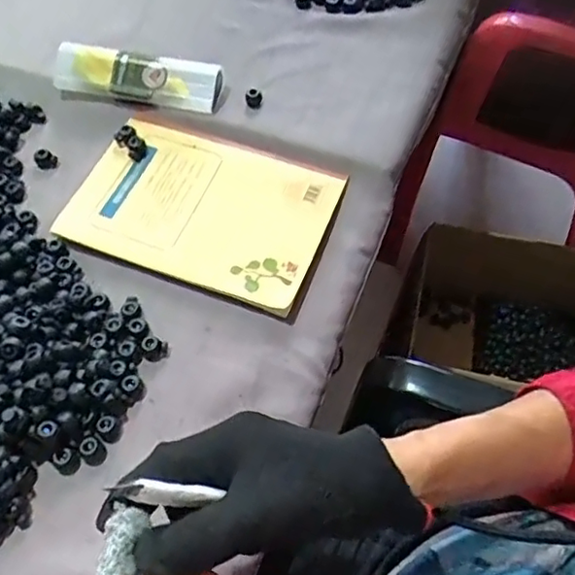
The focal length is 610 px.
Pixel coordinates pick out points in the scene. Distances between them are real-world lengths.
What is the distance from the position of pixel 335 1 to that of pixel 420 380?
41.0cm

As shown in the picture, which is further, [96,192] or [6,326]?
[96,192]

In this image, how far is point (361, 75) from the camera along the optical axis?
0.578 metres

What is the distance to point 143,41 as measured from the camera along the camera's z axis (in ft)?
2.085

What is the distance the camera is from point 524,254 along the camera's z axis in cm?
93.5

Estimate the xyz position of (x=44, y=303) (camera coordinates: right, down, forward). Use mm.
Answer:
(-181, 12, 455)

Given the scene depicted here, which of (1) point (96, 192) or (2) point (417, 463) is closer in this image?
(2) point (417, 463)

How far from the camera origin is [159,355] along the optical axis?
0.451m

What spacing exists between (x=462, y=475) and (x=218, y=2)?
0.539m

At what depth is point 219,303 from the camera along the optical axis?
0.477 m

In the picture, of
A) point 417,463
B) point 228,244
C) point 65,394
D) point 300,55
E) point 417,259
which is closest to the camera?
point 417,463

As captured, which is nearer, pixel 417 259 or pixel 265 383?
pixel 265 383

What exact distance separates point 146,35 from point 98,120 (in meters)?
0.127

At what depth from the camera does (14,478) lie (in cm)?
38.8

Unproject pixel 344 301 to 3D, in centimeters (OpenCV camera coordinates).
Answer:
(4.4, 1.1, 48.0)

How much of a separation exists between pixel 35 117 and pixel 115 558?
456 mm

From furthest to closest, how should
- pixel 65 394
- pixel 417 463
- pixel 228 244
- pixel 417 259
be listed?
pixel 417 259, pixel 228 244, pixel 65 394, pixel 417 463

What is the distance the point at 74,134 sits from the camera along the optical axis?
57.0cm

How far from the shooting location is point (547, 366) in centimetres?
101.3

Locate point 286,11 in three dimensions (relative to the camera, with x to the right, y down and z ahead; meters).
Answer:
(-0.002, -0.291, 0.647)

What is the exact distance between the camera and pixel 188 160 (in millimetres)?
538

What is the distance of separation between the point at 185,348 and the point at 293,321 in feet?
0.274

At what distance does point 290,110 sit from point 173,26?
171 millimetres
